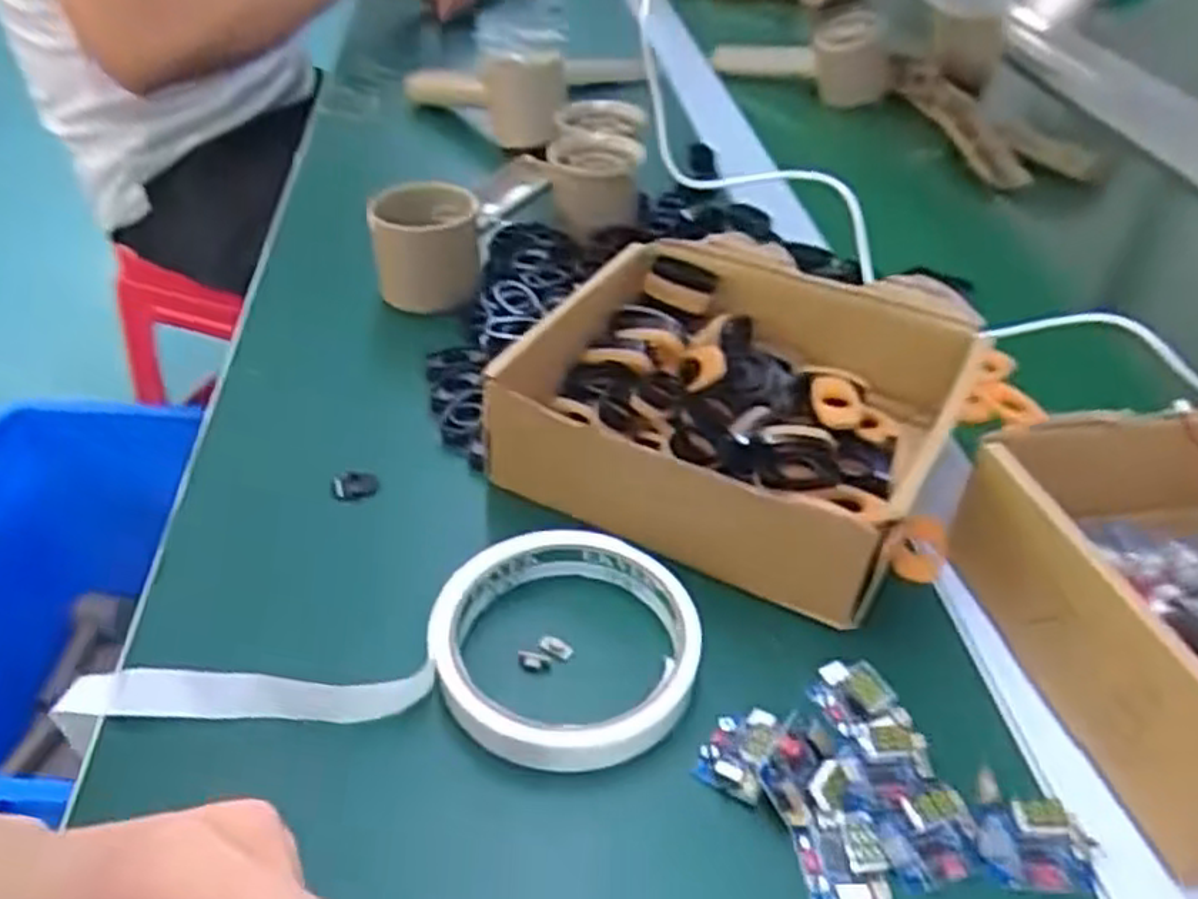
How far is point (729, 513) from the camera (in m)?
0.36
